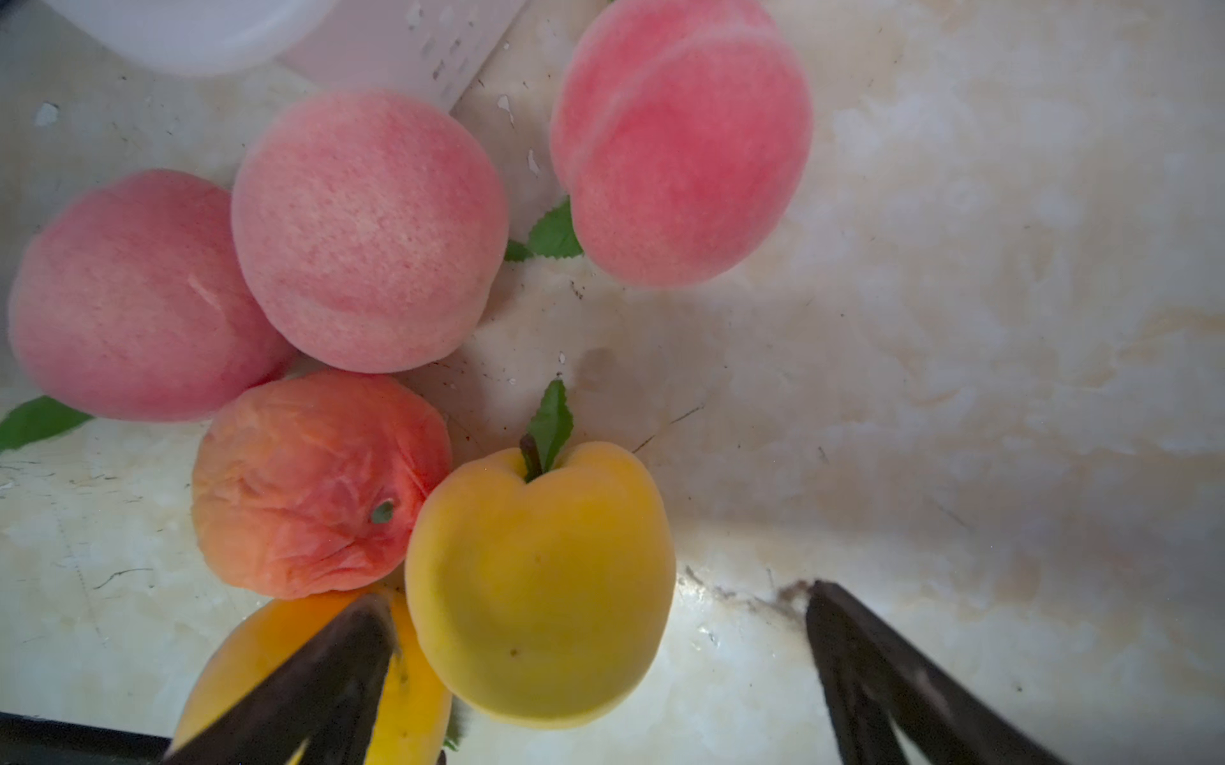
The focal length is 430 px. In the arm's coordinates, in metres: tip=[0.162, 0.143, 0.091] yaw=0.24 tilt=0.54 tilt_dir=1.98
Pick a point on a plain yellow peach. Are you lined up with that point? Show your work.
Plain yellow peach: pixel (539, 581)
Going straight down, the gripper lands at: (607, 583)
Error right in the image ≈ -0.017 m
Error up in the image ≈ 0.001 m
Image right, in the arm's axes = (cos(yaw), sin(yaw)) = (cos(0.24), sin(0.24)) = (0.971, 0.238)
Image up, in the arm's axes = (-sin(yaw), cos(yaw)) = (-0.238, 0.971)
Move = error right * image right + error up * image up = -0.017 * (0.971, 0.238) + 0.001 * (-0.238, 0.971) = (-0.017, -0.003) m
New position = tip + move = (0.162, 0.143) + (-0.017, -0.003) = (0.145, 0.140) m
Distance to move = sqrt((-0.017)^2 + (-0.003)^2) = 0.017 m
Lined up (within 0.02 m)? 0.017 < 0.02, so yes
